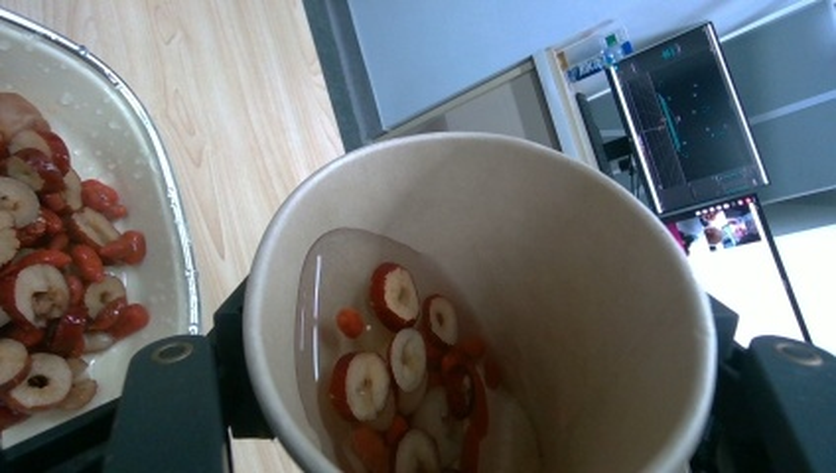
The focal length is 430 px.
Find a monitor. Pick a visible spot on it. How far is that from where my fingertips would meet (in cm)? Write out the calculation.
Where the fingertips would meet: at (450, 261), depth ≈ 11.2 cm
Monitor: at (687, 119), depth ≈ 150.1 cm
Forward = object depth - fingertip depth = 150.1 - 11.2 = 138.9 cm
Right of the fingertips ≈ 94.5 cm
Down from the fingertips ≈ -42.0 cm
Straight-line distance = √(forward² + right² + down²) = √(138.9² + 94.5² + (-42.0)²) = 173.2 cm
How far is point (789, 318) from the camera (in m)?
1.400
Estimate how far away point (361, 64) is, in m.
1.673
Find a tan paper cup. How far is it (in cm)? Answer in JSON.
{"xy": [474, 304], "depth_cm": 13.1}
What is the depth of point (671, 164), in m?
1.536
